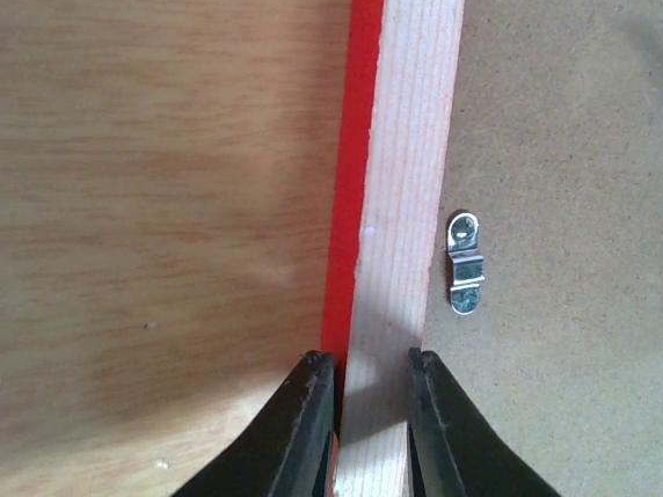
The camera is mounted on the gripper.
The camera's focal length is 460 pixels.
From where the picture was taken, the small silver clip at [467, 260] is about 4 in away.
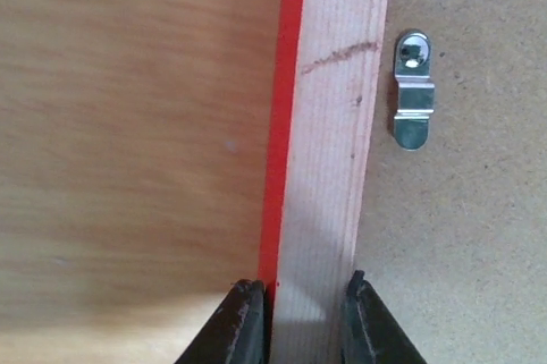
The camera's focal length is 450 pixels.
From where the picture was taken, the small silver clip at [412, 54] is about 4 in away.
